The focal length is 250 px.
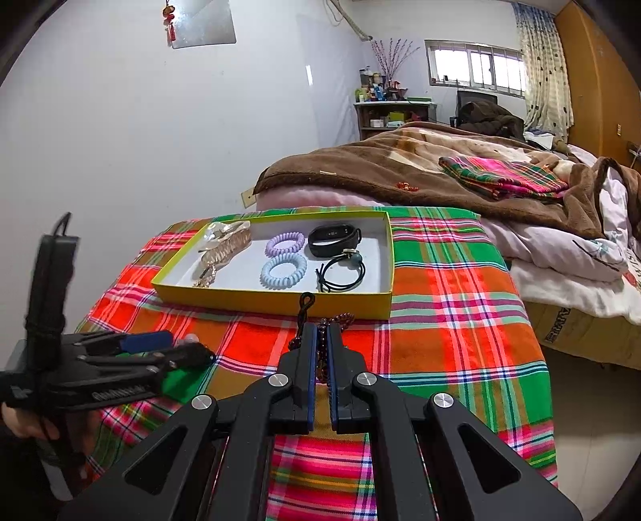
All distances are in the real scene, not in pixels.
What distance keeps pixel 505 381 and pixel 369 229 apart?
0.241 m

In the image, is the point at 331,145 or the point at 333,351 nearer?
the point at 333,351

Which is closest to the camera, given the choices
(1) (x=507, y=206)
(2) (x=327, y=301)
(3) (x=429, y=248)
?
(2) (x=327, y=301)

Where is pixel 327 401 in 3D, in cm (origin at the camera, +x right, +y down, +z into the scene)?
(0.6, 9.4, 15.8)

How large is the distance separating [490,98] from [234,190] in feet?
7.811

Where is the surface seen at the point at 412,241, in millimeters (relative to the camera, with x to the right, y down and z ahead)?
(118, -36, 295)

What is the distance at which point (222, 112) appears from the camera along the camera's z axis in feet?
3.206

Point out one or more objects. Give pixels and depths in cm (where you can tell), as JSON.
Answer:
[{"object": "yellow tray", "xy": [281, 303], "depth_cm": 21.8}, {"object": "folded plaid cloth", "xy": [505, 176]}, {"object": "brown blanket", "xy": [393, 168], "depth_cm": 60.0}, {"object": "cluttered shelf", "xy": [393, 110], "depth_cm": 193.1}, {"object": "dark beaded bracelet", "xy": [323, 353]}, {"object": "bright window", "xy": [477, 68]}]

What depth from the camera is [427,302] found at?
0.703ft

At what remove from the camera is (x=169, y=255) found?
1.225 ft

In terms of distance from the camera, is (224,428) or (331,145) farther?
(331,145)

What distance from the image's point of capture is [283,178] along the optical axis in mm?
566

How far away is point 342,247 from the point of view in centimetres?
28.5

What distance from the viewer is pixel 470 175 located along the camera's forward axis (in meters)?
0.523

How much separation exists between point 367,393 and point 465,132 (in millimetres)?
1829

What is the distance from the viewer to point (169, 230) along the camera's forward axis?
1.517ft

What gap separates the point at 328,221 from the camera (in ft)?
1.069

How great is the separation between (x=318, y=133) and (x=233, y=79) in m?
0.824
